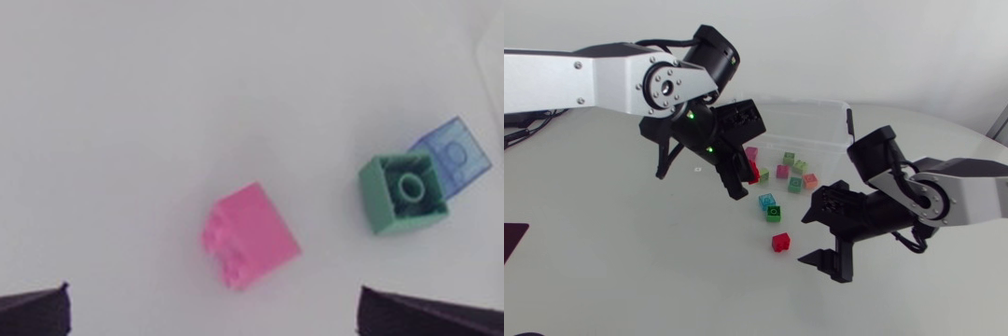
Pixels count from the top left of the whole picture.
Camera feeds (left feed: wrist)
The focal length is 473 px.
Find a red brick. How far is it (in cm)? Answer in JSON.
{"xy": [254, 235], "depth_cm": 16.5}
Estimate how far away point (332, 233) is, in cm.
20.3
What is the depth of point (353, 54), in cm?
24.9
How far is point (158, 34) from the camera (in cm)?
23.3
